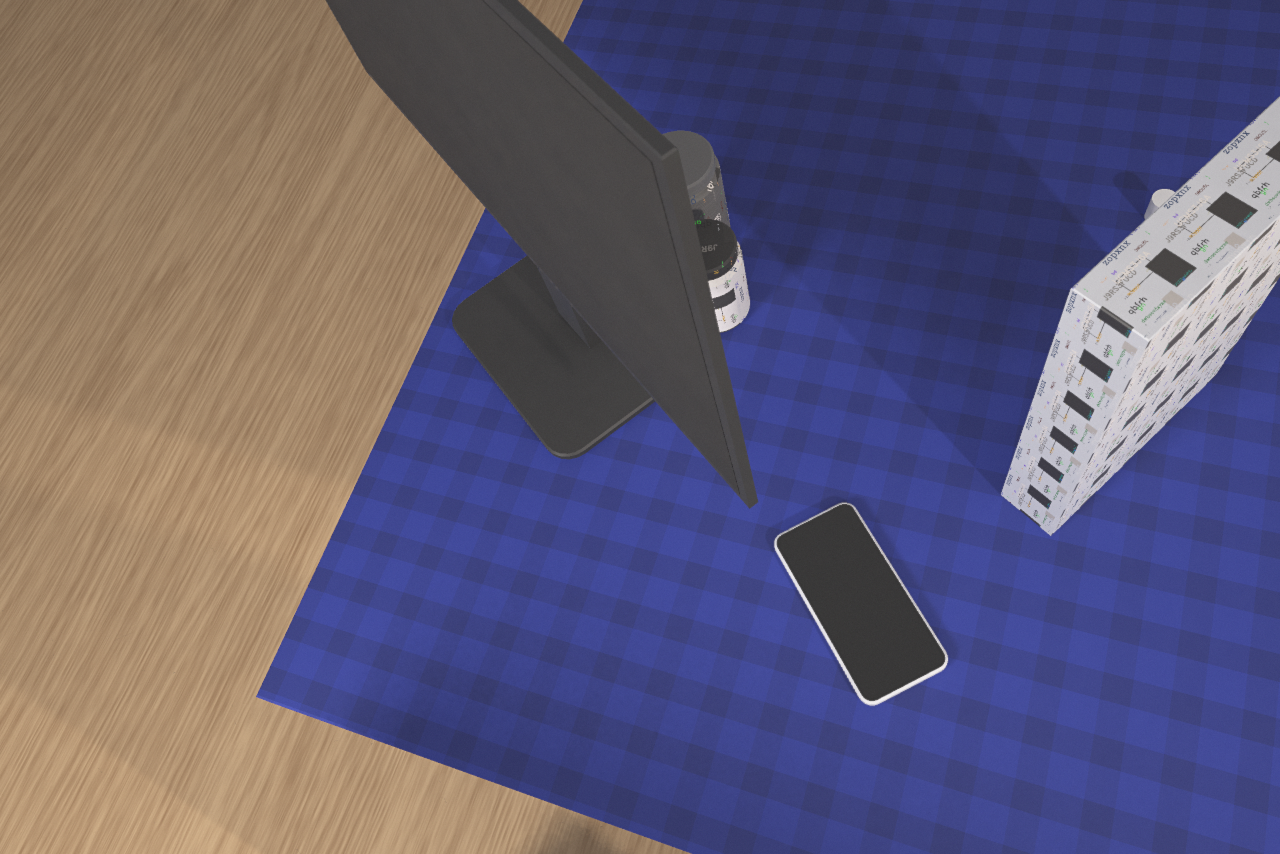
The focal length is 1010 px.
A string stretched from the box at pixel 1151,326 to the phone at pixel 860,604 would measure 34 cm.
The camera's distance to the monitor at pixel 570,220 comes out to 61 cm.
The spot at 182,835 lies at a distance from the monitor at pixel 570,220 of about 141 cm.
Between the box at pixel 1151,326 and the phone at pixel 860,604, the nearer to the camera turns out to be the box.
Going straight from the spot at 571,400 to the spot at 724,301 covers 17 cm.
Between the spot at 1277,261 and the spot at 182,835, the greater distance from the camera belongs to the spot at 182,835.
